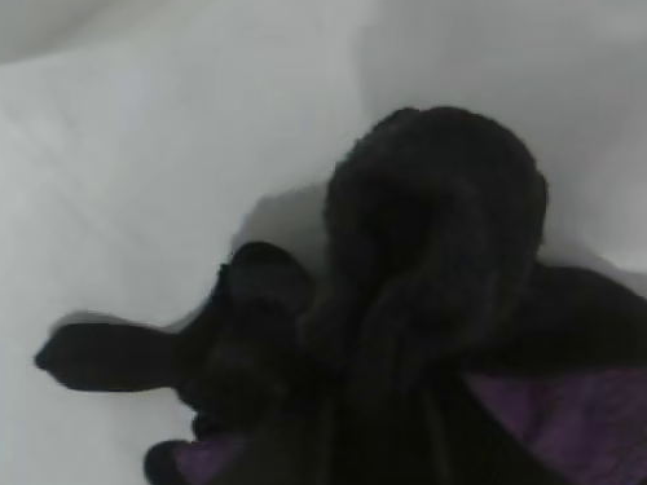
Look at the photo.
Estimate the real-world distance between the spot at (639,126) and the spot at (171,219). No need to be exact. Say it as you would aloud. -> Eleven centimetres
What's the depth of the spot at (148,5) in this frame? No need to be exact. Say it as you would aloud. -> Fifteen centimetres
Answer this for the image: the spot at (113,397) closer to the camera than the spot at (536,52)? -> No
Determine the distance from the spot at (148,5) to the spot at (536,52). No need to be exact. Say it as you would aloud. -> Nine centimetres
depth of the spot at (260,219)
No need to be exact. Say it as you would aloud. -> Sixteen centimetres
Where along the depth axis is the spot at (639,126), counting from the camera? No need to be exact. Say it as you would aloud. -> Thirteen centimetres
